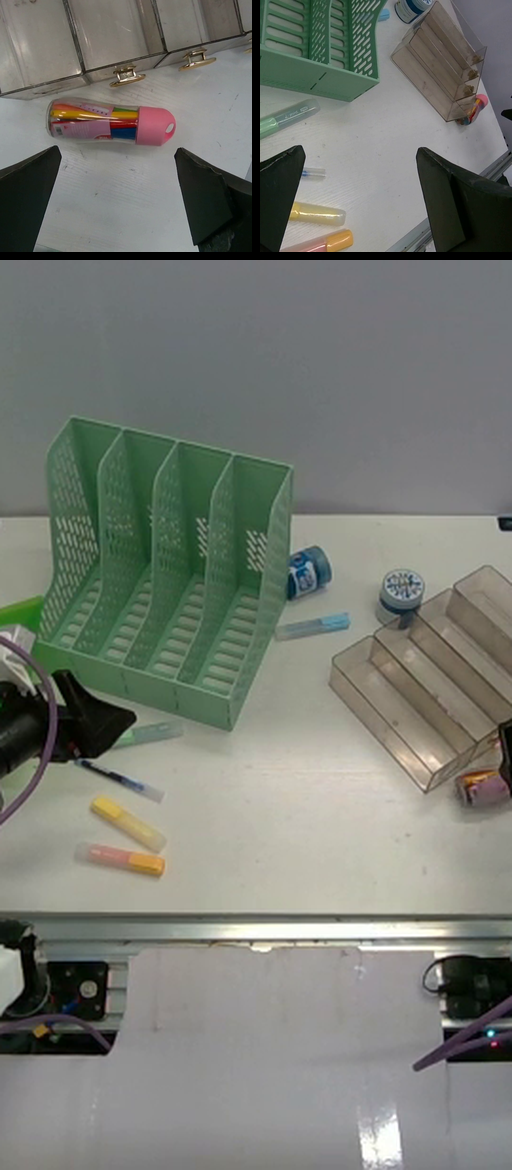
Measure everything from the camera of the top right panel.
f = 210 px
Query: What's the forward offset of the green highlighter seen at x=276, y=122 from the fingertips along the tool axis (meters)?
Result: Looks like 0.102 m.
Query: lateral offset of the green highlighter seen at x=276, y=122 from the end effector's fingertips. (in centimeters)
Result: It comes to 11.9 cm to the left.
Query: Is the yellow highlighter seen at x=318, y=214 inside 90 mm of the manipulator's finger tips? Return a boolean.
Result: False
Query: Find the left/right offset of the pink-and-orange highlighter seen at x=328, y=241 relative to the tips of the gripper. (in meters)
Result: My estimate is 0.047 m to the left.
